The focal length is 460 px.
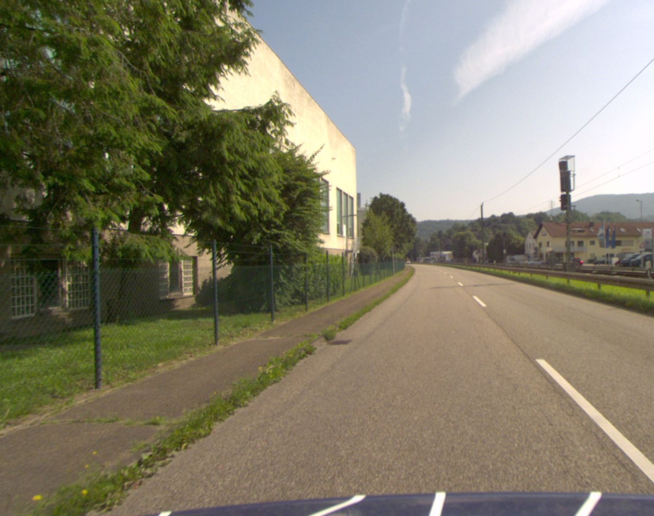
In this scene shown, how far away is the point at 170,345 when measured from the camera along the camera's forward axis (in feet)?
30.0

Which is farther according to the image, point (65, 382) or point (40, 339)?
point (40, 339)

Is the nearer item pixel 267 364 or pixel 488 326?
pixel 267 364

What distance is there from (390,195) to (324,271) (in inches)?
1930

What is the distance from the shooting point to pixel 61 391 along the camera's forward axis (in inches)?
250

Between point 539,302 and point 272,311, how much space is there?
9075 millimetres

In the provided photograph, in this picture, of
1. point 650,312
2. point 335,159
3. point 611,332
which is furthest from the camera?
point 335,159

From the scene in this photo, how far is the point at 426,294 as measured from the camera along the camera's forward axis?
20850 millimetres

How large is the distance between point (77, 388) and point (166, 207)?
11.9 feet

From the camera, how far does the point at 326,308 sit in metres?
15.7

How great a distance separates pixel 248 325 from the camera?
11.0 metres

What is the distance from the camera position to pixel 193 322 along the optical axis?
12808mm

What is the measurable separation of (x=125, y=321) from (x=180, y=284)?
5275 millimetres

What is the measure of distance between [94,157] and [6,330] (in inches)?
248

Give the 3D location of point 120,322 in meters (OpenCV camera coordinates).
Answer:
(-4.38, 1.47, 11.77)

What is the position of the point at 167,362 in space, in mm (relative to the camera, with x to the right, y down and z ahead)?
(-2311, 1609, 7885)

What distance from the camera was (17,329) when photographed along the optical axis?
11264 millimetres

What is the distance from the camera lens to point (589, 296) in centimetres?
1428

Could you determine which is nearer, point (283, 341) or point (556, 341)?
point (556, 341)

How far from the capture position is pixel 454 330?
1011 cm

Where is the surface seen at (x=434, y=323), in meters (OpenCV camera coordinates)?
(2.79, 1.70, 11.43)

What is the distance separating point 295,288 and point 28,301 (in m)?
5.84

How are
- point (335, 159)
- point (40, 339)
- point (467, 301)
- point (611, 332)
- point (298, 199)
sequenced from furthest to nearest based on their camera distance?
1. point (335, 159)
2. point (467, 301)
3. point (298, 199)
4. point (40, 339)
5. point (611, 332)
